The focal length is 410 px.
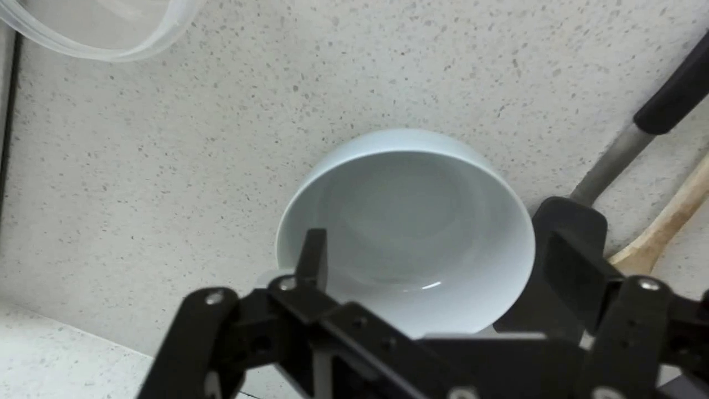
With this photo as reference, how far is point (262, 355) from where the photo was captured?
11.5 centimetres

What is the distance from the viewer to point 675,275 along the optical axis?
0.34 metres

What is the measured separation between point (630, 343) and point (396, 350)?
4.9cm

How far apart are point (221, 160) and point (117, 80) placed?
90mm

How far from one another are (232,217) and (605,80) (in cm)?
29.8

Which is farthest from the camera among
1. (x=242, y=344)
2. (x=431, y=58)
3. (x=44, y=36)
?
(x=431, y=58)

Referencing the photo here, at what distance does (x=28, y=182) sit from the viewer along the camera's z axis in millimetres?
345

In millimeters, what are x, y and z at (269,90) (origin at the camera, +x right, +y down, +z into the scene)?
(-63, -79, 288)

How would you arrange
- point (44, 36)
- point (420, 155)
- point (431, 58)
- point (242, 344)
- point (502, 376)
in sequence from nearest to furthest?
point (502, 376) < point (242, 344) < point (44, 36) < point (431, 58) < point (420, 155)

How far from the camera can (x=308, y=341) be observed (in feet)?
0.32

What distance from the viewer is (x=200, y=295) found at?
0.11 metres

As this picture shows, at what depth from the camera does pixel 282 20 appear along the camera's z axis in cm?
26.3

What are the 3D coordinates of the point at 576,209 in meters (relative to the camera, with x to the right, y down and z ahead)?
(0.165, 0.006, 0.307)

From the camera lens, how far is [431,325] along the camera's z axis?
314mm

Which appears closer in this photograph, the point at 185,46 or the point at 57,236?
the point at 185,46

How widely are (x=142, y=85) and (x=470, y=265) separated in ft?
0.92

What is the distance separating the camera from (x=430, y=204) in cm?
32.5

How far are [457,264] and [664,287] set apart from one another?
0.732ft

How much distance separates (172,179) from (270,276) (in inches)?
4.68

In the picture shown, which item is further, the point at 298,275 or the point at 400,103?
the point at 400,103

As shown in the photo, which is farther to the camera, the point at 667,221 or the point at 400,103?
the point at 667,221

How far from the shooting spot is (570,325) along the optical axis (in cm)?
34.1

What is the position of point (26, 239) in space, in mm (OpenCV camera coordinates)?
(-308, 35, 378)
